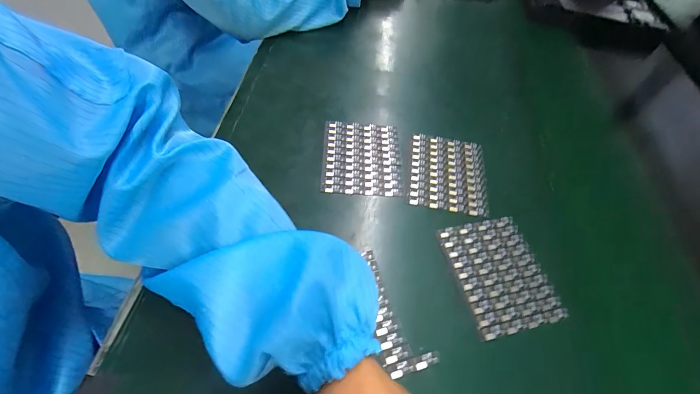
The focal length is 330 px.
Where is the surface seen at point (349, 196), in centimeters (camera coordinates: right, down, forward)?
(0.0, -0.1, 32.6)

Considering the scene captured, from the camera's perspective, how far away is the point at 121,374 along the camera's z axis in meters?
0.228

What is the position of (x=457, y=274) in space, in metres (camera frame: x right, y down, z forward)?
(0.094, 0.068, 0.289)

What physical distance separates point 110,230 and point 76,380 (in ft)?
0.456

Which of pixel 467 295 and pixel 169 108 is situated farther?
pixel 467 295

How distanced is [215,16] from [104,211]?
1.118 ft

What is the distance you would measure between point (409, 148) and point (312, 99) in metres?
0.149

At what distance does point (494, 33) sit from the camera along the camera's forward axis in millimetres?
756

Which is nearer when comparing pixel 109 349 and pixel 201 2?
pixel 109 349

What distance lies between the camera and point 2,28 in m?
0.173

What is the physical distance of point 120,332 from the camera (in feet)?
0.783

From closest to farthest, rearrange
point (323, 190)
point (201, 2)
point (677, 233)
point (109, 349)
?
point (109, 349)
point (323, 190)
point (201, 2)
point (677, 233)

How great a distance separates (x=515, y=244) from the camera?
1.022 feet

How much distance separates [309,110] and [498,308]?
299 mm

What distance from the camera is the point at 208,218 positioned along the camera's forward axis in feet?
0.723

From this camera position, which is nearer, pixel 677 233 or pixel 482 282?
pixel 482 282

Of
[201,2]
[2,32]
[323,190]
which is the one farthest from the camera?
[201,2]

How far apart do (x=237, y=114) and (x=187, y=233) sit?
195mm

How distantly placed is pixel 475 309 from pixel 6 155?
316 millimetres

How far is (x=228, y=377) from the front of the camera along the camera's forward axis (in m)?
0.192

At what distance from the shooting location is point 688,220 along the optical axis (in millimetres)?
1120

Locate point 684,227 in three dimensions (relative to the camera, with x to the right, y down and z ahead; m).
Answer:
(1.136, 0.104, 1.121)

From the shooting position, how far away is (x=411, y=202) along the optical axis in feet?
1.076
